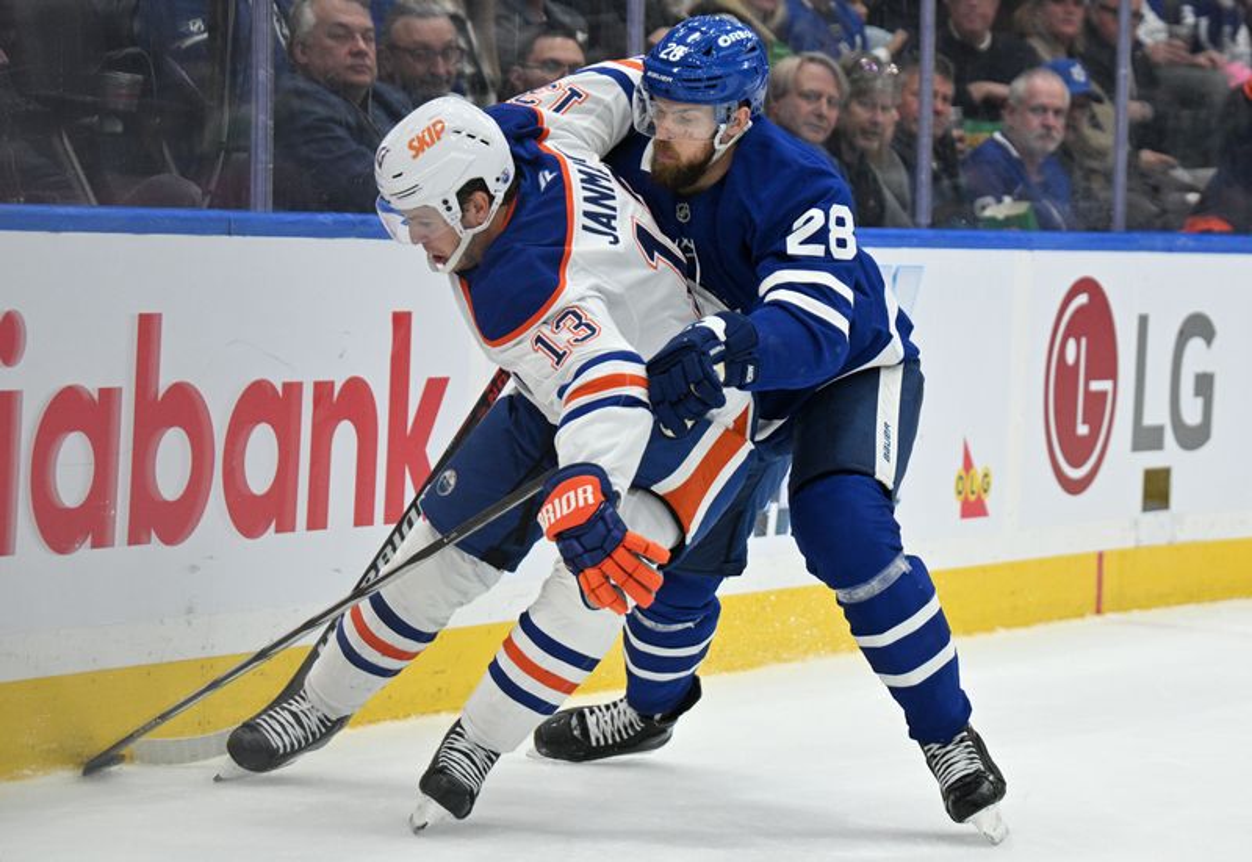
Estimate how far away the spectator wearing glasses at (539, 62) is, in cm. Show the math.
Edge pixels: (503, 92), (585, 53)
Actual size ≈ 17.9 cm
Size in the image = √((585 − 503)² + (92 − 53)²) = 91 px
Focal length ≈ 3920 px
Distance = focal length × actual size ÷ size in the image = 3920 × 17.9 ÷ 91 = 771.1 cm
